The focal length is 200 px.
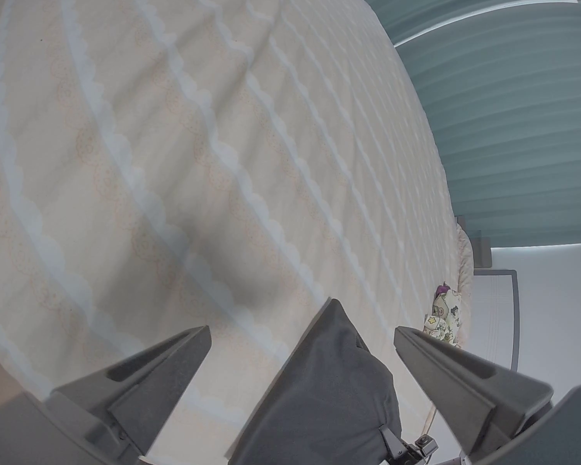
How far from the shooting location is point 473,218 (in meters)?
1.334

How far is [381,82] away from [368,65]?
0.067 metres

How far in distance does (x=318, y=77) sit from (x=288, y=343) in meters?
0.355

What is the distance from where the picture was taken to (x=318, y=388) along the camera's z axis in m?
0.178

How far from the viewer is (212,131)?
0.498 ft

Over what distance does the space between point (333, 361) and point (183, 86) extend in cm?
30.8

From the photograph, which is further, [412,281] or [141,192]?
[412,281]

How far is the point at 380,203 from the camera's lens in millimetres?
337

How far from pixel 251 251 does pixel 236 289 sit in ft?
0.111

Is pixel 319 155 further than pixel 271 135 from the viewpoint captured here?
Yes

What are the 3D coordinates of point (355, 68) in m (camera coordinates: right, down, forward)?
(0.137, -0.357, 0.348)

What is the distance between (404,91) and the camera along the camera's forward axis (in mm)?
616

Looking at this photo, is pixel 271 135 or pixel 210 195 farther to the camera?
pixel 271 135

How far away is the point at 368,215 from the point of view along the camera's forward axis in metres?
0.305

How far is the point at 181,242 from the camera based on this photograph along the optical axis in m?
0.134

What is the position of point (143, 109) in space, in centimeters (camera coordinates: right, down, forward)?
(-11.0, -9.1, 11.6)

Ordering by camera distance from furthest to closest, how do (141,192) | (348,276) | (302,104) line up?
(348,276)
(302,104)
(141,192)

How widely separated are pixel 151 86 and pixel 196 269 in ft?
0.486

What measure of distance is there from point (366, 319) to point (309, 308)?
0.135 meters

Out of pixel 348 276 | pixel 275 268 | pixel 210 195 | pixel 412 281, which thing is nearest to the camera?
pixel 210 195

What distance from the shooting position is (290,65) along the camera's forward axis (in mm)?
217

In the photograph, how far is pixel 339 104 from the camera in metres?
0.283

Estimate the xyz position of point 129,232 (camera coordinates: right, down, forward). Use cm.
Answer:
(-10.6, 0.0, 11.2)
